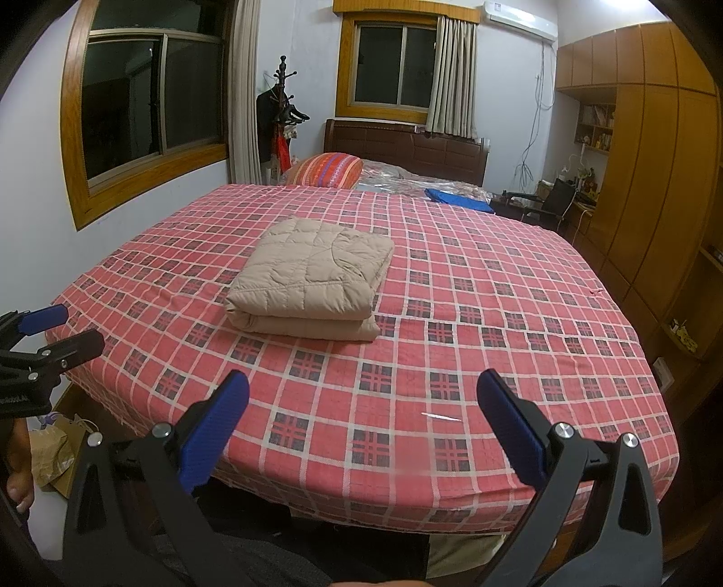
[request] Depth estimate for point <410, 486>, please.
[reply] 228 mm.
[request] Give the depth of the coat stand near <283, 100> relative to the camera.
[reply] 2017 mm.
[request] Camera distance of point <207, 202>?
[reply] 889 mm.
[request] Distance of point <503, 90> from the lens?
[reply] 2032 mm.
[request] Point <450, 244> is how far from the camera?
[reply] 678 mm.
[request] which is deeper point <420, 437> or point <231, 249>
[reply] Point <231, 249>.
